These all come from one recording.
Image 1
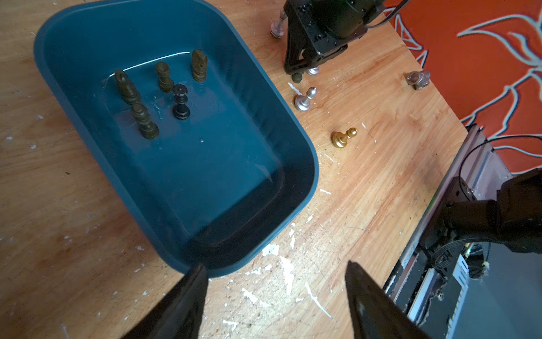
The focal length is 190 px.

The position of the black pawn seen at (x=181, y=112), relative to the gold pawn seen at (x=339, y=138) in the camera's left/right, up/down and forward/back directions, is 0.21 m to the left, 0.02 m up and 0.08 m back.
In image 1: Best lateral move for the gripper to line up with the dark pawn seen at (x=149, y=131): left.
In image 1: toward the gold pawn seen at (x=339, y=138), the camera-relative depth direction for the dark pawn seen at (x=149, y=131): farther
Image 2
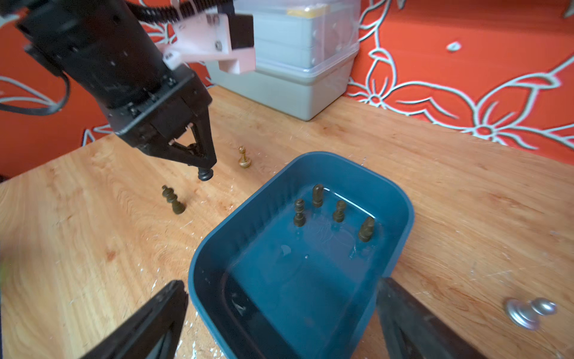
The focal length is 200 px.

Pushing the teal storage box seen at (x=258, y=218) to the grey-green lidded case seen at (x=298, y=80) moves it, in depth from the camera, farther
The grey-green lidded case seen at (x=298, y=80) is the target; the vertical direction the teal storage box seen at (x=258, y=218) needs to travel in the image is up.
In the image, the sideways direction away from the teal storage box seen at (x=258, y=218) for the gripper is right.
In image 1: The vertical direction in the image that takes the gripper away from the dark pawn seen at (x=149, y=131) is down.
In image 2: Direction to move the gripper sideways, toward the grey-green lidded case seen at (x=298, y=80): right.
